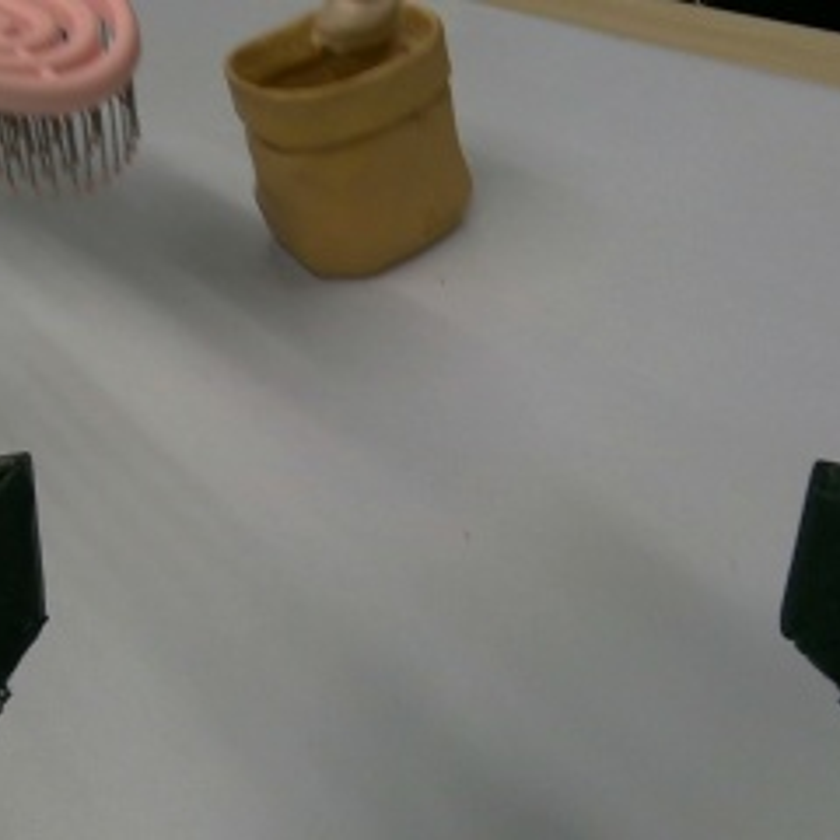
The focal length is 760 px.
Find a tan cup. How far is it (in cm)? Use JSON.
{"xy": [348, 113], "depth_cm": 24.4}
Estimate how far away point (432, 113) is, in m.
0.26
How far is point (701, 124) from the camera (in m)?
0.33
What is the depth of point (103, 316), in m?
0.31
